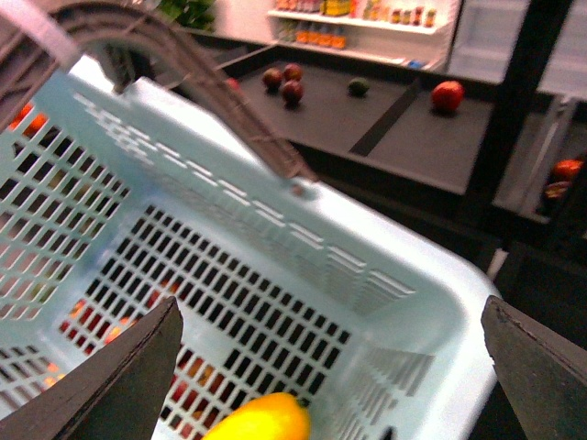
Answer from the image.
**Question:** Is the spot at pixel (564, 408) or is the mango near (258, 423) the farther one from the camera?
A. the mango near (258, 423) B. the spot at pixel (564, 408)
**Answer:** A. the mango near (258, 423)

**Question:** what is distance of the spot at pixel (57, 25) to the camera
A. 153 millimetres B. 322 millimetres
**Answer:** A. 153 millimetres

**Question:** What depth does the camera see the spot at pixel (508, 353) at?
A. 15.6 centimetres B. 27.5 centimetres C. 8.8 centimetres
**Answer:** C. 8.8 centimetres

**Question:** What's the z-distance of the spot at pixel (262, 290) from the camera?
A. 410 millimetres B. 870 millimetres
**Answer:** A. 410 millimetres

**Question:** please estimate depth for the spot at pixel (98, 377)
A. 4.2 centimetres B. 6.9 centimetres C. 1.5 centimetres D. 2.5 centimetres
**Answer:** B. 6.9 centimetres

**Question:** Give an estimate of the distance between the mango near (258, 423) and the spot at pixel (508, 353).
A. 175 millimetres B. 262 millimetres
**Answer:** B. 262 millimetres

